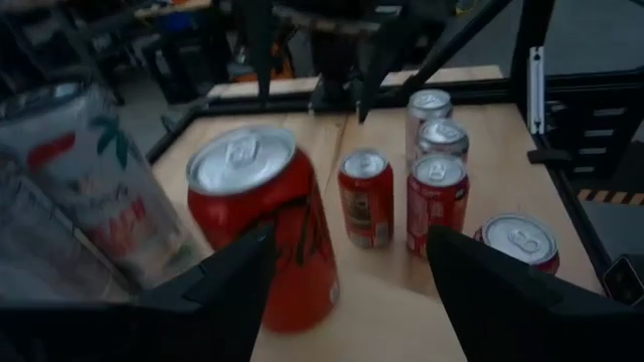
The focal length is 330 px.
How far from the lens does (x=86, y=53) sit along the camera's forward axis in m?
3.053

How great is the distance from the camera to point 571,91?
590 millimetres

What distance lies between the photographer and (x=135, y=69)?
3941mm

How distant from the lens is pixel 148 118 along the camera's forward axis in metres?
2.856

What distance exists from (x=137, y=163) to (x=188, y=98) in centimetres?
304.2

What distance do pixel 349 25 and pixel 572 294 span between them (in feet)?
0.822

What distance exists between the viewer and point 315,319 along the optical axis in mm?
201

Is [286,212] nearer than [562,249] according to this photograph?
Yes

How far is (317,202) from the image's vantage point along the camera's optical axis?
0.167 meters

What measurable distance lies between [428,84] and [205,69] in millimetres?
2470

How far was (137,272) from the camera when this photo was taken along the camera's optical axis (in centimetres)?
22.5

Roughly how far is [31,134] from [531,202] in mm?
514

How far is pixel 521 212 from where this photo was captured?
43.3 centimetres

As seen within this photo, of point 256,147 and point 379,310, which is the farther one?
point 379,310

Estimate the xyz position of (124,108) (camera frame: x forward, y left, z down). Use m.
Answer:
(3.123, 1.930, -0.733)

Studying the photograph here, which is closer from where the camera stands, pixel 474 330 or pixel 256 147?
pixel 474 330

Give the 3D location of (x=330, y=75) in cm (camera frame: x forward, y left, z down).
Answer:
(68.7, -1.3, -22.8)

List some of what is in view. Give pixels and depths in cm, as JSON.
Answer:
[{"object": "red can", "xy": [303, 263], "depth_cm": 16.9}]
